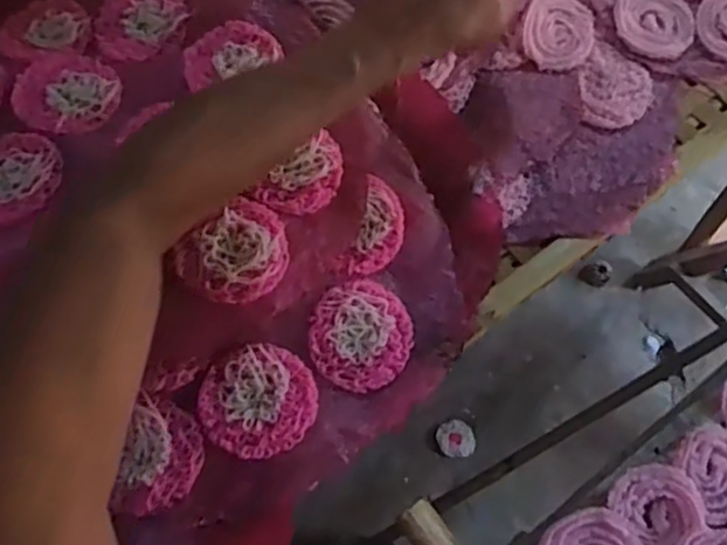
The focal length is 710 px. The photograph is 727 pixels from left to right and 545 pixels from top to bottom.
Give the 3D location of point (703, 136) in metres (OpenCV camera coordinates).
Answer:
(0.288, -0.116, 0.602)

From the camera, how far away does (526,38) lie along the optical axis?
0.610 metres

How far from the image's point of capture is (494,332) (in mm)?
1405

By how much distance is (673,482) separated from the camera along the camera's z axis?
54.7 centimetres

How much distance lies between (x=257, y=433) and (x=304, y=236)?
5.66 inches

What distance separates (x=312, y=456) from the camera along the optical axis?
0.491 meters

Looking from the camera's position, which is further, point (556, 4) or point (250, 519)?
point (556, 4)

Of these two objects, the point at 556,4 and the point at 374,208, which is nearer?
the point at 374,208

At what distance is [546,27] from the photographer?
614mm

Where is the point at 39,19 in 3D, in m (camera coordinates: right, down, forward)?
(-0.273, -0.213, 0.596)

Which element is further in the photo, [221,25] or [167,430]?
[221,25]

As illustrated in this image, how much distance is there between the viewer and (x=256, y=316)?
502 mm

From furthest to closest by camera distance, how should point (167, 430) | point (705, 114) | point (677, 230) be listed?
point (677, 230), point (705, 114), point (167, 430)

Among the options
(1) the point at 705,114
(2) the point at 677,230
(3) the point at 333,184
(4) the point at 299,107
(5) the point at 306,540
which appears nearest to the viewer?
(4) the point at 299,107

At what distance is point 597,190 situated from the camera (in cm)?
58.2

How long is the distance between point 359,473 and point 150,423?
0.944 meters

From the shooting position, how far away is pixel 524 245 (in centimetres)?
56.9

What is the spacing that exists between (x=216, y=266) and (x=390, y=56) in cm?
18.4

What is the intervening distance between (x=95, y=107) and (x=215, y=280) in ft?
0.577

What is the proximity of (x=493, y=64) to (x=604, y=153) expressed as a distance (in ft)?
0.397

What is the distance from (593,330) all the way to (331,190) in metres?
1.143

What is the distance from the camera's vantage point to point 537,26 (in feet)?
2.009

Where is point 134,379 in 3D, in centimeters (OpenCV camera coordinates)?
(-11.1, 5.2, 34.4)
